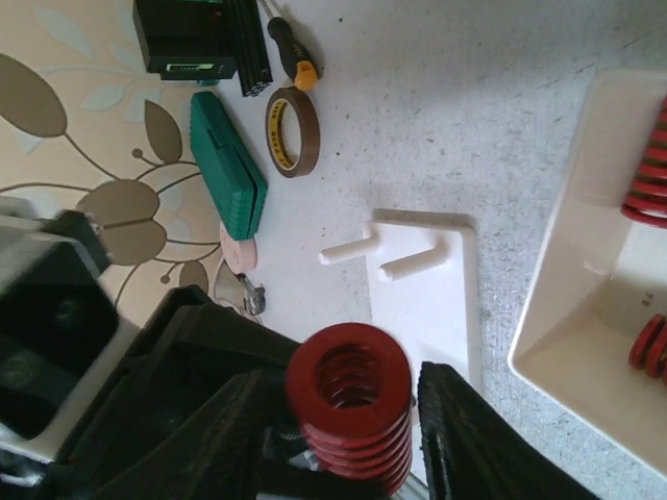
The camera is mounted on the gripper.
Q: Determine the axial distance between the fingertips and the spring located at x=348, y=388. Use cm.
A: Approx. 0.6 cm.
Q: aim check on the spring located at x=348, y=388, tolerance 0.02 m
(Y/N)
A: Y.
